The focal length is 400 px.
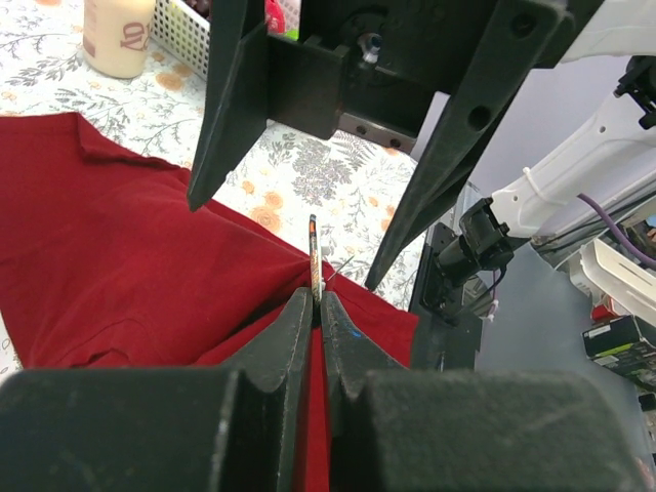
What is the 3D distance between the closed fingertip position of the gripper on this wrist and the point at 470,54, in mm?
118

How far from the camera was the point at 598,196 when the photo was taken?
0.756 m

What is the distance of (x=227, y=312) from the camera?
388mm

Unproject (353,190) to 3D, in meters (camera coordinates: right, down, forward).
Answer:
(0.054, -0.098, 0.662)

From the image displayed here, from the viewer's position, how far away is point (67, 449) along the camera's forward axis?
3.0 cm

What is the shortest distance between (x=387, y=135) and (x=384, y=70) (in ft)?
0.109

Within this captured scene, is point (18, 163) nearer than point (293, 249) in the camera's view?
Yes

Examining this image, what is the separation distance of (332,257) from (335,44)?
0.376 metres

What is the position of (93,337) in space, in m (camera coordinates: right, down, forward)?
(-0.197, 0.077, 0.348)

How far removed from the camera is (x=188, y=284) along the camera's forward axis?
38.9 centimetres

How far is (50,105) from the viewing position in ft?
1.543

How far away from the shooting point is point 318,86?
203 mm

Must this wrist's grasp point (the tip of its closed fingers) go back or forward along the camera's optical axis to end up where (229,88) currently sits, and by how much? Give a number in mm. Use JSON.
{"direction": "forward", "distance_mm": 25}

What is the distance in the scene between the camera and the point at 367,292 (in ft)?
1.782

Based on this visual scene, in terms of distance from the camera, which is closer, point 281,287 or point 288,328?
point 288,328

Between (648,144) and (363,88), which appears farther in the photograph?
(648,144)

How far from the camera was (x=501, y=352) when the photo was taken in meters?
0.618

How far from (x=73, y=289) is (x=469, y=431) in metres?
0.410

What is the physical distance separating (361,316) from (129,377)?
0.494 meters

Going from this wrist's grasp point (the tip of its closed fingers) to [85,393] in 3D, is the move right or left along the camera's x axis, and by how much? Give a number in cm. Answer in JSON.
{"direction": "left", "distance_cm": 1.8}

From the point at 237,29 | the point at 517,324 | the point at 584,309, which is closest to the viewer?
the point at 237,29

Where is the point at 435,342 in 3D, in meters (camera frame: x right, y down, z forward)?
(0.160, 0.130, 0.559)

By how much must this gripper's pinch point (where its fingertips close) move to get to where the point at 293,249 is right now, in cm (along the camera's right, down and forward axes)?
(-3.3, -1.8, 37.4)

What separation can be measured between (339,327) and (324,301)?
2.4 centimetres

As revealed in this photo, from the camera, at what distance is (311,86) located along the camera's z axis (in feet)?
0.671

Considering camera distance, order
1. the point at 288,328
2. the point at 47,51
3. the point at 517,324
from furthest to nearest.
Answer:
the point at 517,324, the point at 47,51, the point at 288,328

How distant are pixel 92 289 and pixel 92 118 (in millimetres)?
242
